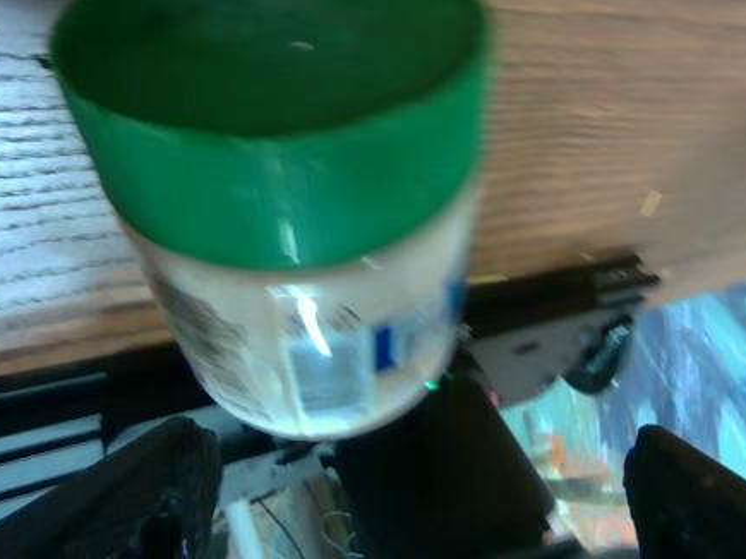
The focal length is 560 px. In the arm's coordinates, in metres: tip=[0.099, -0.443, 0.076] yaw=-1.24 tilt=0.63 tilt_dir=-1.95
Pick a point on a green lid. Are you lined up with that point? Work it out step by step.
Green lid: at (271, 64)
Where the gripper would land if lowered straight down: (258, 168)
Offset right in the image ≈ -0.002 m
Offset up in the image ≈ 0.053 m
Image right, in the arm's axes = (cos(yaw), sin(yaw)) = (cos(-1.24), sin(-1.24)) = (0.325, -0.946)
Image up, in the arm's axes = (-sin(yaw), cos(yaw)) = (0.946, 0.325)
Move = offset right · image right + offset up · image up = -0.002 · (0.325, -0.946) + 0.053 · (0.946, 0.325) = (0.049, 0.019) m
New position = tip + move = (0.099, -0.443) + (0.049, 0.019) = (0.148, -0.424) m
Distance to move = √(0.049² + 0.019²) = 0.053 m
Lined up (within 0.02 m)? 0.053 ≥ 0.02, so no
